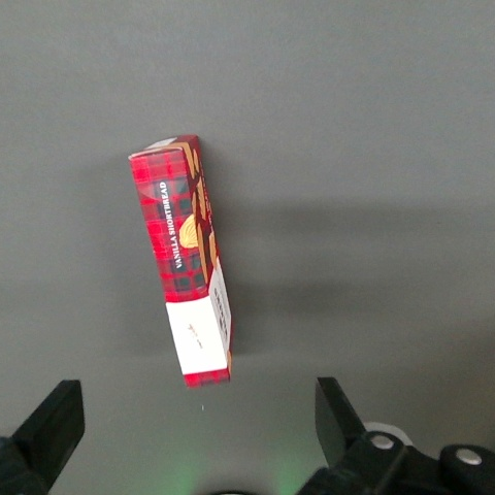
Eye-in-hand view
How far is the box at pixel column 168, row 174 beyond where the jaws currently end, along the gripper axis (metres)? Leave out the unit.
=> 0.147
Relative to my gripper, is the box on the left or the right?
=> left
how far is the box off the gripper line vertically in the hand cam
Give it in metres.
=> 0.087 up
